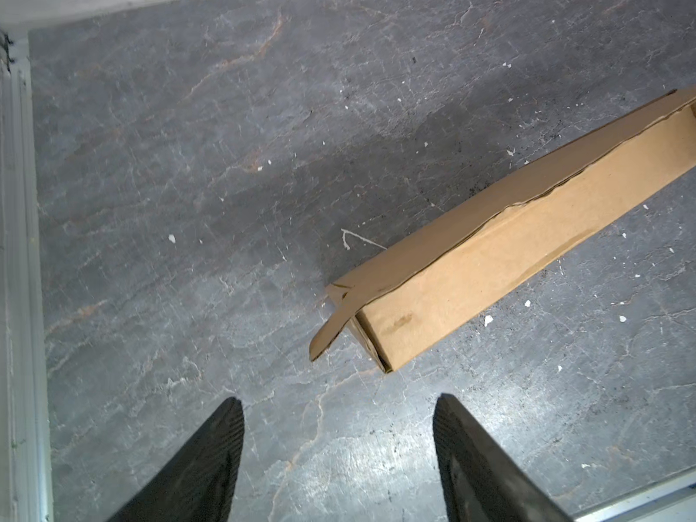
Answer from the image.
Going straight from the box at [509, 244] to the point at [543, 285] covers 22 centimetres.
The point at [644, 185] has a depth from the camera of 20 centimetres.
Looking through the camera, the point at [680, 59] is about 43 centimetres away.
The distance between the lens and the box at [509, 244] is 19 centimetres.
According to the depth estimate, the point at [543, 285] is 36 centimetres from the camera.
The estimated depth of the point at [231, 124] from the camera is 37 centimetres.
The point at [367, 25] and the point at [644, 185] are 38 centimetres apart.
